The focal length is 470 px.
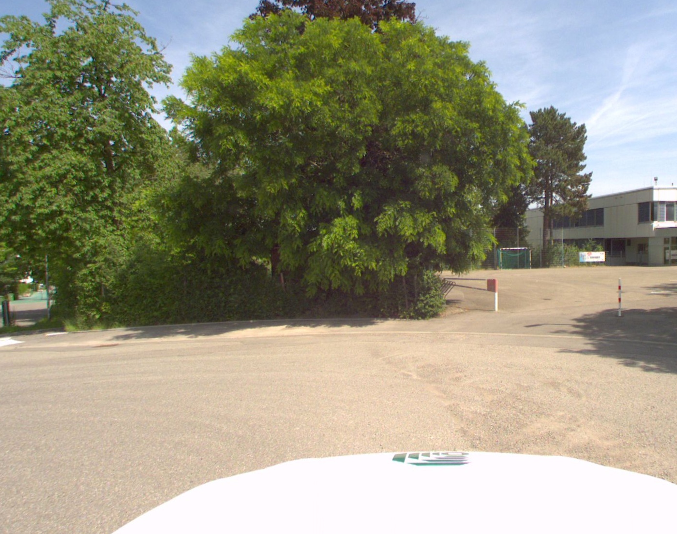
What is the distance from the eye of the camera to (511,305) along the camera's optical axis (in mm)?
15211

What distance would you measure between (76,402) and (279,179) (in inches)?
270

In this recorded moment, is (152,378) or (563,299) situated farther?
(563,299)

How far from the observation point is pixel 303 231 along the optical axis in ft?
47.4

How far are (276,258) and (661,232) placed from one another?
4253cm

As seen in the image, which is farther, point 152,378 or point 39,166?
point 39,166

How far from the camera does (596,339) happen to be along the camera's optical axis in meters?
9.20

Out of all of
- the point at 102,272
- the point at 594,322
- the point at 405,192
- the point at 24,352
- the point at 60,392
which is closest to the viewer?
the point at 60,392

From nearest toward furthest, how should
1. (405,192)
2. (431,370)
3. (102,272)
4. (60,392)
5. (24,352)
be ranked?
(431,370) < (60,392) < (24,352) < (405,192) < (102,272)

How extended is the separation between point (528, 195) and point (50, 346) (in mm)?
46721

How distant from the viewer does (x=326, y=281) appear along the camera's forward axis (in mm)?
14679

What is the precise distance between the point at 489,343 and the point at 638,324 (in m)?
4.03

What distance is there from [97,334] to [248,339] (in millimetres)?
5558

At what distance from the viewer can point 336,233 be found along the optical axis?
524 inches

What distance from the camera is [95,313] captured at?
1685 centimetres

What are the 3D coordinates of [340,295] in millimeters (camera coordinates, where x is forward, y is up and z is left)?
(15527, -943, -191)

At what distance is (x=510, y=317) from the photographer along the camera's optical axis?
12.8 metres

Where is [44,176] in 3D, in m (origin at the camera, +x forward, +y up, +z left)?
(16.46, 2.73, 8.80)

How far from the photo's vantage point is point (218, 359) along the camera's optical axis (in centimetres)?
996

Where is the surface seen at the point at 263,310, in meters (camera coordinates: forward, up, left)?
(15.87, -1.40, 2.27)

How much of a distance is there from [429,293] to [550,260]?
37763 millimetres

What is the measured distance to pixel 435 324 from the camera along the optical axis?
12.8m

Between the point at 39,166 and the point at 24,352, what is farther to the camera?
the point at 39,166
